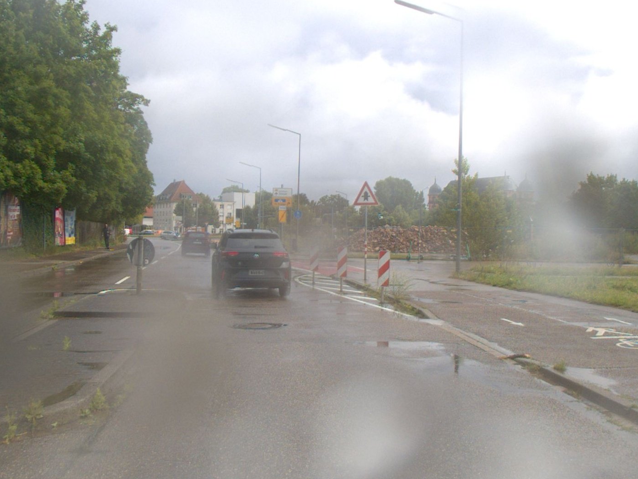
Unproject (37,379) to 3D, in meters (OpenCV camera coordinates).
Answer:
(-2.29, 1.08, 5.99)

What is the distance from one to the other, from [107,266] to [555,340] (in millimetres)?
6474

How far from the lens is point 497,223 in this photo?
47352 millimetres

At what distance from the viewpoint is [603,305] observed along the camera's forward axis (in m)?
14.7

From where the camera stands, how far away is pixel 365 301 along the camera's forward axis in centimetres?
1641

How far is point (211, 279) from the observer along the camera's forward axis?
16438 millimetres

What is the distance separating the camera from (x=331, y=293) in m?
19.4

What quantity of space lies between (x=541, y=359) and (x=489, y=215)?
4002cm

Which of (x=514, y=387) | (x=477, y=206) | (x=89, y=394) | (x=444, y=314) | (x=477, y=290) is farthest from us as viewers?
(x=477, y=206)

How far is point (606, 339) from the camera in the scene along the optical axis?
10.1 meters

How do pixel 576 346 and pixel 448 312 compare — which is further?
pixel 448 312

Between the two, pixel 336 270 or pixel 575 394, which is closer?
pixel 575 394

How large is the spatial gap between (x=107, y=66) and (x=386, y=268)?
2770 cm

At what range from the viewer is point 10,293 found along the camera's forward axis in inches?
239

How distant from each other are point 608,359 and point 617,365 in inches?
13.6

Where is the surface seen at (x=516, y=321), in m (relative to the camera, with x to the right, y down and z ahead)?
(3.29, 1.29, 12.34)

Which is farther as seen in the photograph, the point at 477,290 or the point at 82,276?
the point at 477,290

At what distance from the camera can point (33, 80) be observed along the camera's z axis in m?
32.2

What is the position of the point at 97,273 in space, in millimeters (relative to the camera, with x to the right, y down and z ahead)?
(-1857, 267, 6183)

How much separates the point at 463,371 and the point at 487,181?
139ft

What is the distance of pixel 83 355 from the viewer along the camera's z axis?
6.09 meters

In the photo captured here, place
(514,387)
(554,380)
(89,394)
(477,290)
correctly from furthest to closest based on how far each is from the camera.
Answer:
(477,290) → (554,380) → (514,387) → (89,394)

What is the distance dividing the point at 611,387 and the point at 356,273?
41.1 feet
